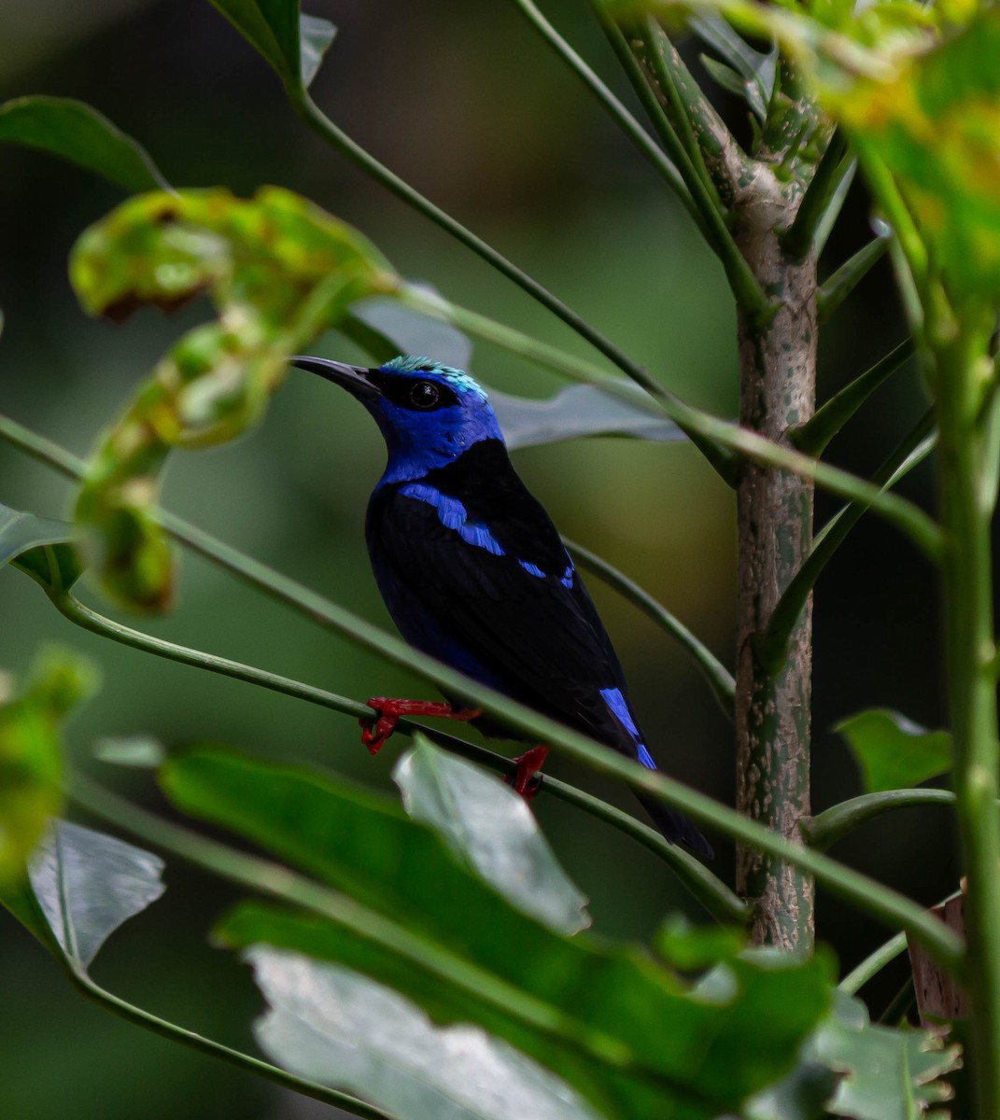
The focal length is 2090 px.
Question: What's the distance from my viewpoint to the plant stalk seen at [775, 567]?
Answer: 0.431 meters

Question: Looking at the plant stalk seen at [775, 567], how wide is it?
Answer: 0.013 meters

